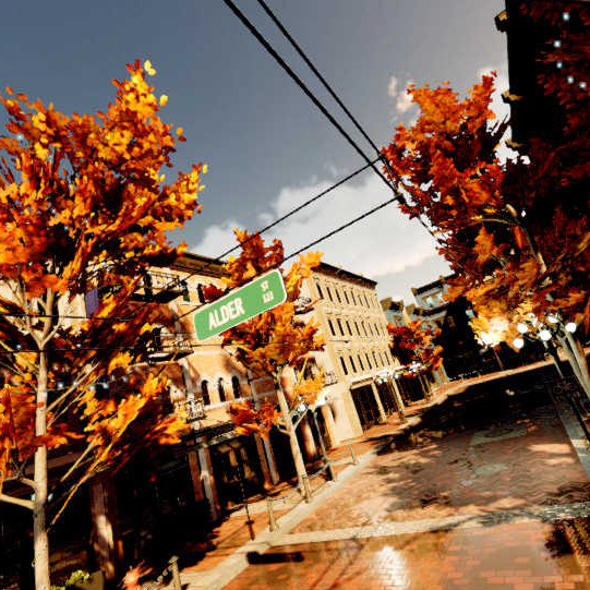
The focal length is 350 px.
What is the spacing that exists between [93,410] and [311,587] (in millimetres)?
5548

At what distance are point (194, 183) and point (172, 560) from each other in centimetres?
869

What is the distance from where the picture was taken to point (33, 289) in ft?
24.1

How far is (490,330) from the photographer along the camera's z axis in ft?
32.1

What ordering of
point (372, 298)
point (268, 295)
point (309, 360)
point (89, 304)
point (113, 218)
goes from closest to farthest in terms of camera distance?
1. point (268, 295)
2. point (113, 218)
3. point (89, 304)
4. point (309, 360)
5. point (372, 298)

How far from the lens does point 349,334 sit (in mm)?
28831

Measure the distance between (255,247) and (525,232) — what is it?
9703 mm

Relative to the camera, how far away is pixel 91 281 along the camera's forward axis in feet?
45.1

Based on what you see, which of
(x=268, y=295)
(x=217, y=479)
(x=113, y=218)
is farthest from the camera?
(x=217, y=479)

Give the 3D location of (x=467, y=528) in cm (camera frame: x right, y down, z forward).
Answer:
(353, 475, 707)

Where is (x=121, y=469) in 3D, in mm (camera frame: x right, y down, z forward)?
(-5652, 5711, 11812)

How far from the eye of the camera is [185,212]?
27.7 feet

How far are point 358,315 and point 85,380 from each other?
26.2 meters

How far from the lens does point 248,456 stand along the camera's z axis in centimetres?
1697

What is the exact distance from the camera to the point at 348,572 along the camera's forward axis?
6.94m

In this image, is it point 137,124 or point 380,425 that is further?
point 380,425

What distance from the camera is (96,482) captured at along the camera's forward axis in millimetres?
10933

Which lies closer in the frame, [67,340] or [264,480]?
[67,340]

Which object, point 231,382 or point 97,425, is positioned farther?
point 231,382

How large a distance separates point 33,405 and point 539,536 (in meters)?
9.04

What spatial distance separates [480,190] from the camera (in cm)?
875

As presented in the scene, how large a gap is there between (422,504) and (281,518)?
4.61m

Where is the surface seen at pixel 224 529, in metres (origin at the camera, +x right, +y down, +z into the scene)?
(-2.39, 8.01, 12.23)
